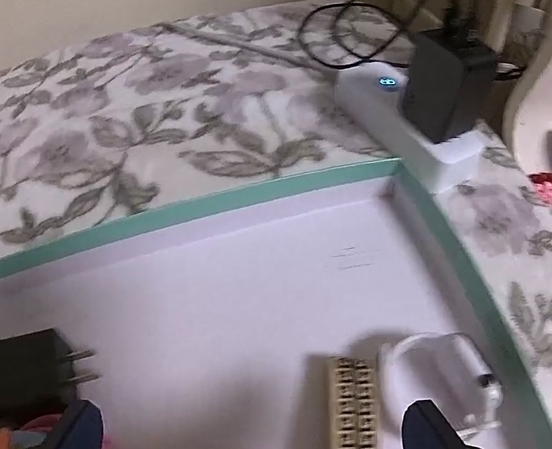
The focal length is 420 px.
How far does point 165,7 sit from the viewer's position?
42.7 centimetres

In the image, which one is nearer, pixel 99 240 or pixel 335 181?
pixel 99 240

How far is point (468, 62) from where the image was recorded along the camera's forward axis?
0.198 metres

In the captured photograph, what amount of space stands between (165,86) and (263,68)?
0.085 meters

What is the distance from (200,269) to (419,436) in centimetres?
15.1

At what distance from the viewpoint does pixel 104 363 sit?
0.184m

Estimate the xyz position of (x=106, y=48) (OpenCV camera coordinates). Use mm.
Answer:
(-174, -194, 388)

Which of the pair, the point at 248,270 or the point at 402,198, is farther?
the point at 402,198

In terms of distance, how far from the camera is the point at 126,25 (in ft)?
1.386

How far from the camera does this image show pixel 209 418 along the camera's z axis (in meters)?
0.170

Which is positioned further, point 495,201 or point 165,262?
point 495,201

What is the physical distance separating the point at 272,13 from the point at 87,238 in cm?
34.9

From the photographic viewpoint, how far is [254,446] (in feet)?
0.532

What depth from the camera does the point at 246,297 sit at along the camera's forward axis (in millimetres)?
208

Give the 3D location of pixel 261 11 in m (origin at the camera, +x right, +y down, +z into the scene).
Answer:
(-0.013, -0.246, 0.430)

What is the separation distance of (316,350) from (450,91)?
16.3 cm

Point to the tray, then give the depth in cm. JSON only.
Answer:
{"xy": [144, 217], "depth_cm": 20.8}

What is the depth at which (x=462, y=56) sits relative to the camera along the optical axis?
0.654ft
